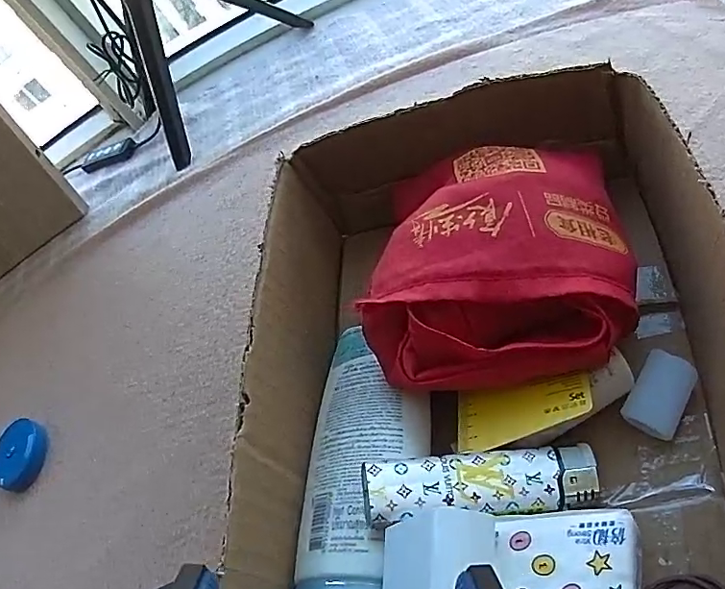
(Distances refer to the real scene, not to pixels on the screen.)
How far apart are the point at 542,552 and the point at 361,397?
0.304 ft

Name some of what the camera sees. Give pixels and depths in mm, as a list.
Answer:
- round blue disc (17,454): 324 mm
- white plug adapter (428,587): 149 mm
- table (44,337): 410 mm
- blue-capped tube (342,520): 188 mm
- yellow card (524,414): 198 mm
- small pale cap (659,395): 193 mm

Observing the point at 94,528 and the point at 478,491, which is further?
the point at 94,528

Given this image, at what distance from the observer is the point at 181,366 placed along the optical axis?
321 millimetres

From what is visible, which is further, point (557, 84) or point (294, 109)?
point (294, 109)

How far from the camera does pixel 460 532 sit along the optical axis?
155 millimetres

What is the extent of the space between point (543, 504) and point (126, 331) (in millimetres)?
286

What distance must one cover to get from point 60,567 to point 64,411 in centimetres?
10.8

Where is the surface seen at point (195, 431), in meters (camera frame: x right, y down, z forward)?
(-0.086, 0.069, 0.290)

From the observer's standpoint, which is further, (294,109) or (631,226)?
(294,109)

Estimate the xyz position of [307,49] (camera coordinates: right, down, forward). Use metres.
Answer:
(-0.046, -0.225, 0.506)

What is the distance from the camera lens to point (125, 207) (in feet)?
1.537

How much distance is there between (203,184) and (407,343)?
0.276m

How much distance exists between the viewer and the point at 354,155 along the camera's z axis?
283 millimetres

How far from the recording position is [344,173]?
0.292 m

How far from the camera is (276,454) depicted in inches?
8.19

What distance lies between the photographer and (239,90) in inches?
20.03

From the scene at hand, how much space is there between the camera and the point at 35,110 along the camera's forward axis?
574 millimetres
